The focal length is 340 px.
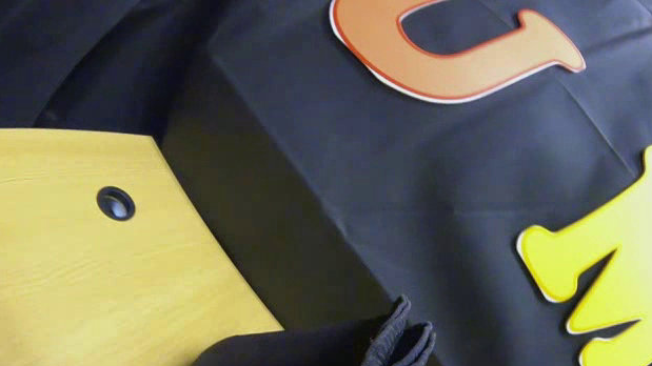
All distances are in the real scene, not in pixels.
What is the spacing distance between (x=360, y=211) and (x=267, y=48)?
275 millimetres

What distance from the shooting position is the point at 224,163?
0.421 m

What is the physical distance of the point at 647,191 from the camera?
27.2 cm

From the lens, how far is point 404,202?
0.349 m

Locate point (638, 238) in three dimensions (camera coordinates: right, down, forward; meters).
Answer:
(0.365, 0.045, 0.267)

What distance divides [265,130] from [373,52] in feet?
0.543

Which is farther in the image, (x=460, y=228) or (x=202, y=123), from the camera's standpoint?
(x=202, y=123)

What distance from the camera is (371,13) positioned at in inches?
15.51

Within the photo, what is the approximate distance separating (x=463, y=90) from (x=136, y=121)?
0.493m

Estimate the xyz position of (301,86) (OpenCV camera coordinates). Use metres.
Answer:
(-0.032, -0.134, 0.397)

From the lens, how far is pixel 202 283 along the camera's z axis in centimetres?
39.8

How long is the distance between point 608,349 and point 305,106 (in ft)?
1.668

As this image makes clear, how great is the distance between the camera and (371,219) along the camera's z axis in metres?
0.356

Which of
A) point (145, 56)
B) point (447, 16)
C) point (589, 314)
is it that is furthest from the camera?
point (145, 56)

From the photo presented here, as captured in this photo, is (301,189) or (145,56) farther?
(145,56)

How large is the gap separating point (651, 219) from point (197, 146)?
594mm

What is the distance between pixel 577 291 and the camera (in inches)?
11.04

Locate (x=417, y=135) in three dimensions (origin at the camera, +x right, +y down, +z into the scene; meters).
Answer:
(0.097, -0.063, 0.359)

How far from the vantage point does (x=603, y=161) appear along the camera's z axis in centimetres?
29.9

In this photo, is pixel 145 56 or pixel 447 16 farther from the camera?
pixel 145 56

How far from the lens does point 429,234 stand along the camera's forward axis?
0.337 metres

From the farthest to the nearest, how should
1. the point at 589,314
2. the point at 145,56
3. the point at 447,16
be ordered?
the point at 145,56 > the point at 447,16 > the point at 589,314

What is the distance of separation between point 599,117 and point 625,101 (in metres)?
0.063
